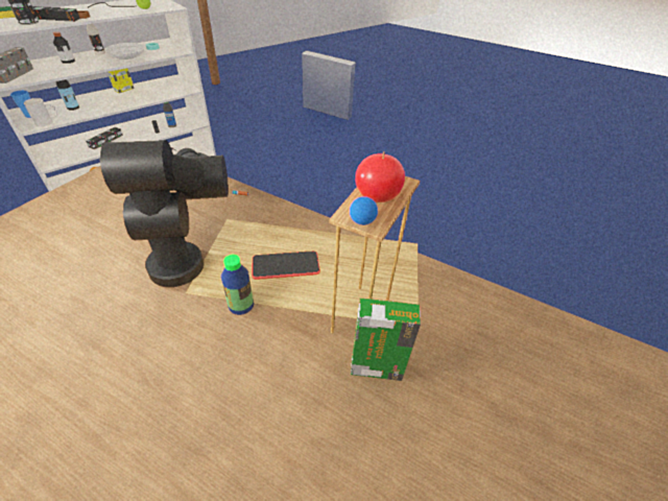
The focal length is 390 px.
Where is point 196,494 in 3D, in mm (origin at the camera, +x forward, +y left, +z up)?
(562, 200, -355)

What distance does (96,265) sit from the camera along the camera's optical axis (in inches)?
34.41

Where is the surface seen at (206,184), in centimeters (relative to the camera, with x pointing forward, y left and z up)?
(80.2, 26.6, 13.8)

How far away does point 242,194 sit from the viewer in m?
1.079

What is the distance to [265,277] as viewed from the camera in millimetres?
858

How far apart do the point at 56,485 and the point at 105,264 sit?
1.500 feet

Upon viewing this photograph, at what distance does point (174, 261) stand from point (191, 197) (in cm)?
14.0

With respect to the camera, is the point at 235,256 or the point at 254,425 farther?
the point at 235,256

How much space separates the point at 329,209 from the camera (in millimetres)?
2056

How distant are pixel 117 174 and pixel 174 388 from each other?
1.246 ft

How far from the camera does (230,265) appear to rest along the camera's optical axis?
0.705m

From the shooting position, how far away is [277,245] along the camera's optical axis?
0.942 metres

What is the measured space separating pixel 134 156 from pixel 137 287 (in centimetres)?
31.4

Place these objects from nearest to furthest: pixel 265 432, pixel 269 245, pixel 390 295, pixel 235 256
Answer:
pixel 265 432 < pixel 235 256 < pixel 390 295 < pixel 269 245

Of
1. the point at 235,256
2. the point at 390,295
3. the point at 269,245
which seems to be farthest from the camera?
the point at 269,245

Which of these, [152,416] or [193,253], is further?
[193,253]

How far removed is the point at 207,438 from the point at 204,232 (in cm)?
50.9

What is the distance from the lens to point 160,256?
800 millimetres

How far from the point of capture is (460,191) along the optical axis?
2220 mm

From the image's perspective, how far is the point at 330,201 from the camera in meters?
2.103

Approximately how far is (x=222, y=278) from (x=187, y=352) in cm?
15.4

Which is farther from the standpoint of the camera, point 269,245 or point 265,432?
point 269,245

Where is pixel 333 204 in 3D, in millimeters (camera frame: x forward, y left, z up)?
(2090, 3, 252)
